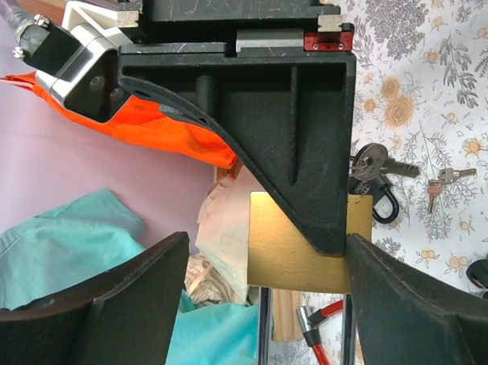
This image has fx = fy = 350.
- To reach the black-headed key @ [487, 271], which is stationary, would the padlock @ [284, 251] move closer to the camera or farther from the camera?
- Farther
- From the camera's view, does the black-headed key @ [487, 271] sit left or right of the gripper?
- Right
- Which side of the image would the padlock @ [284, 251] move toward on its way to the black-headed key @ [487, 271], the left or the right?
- Right
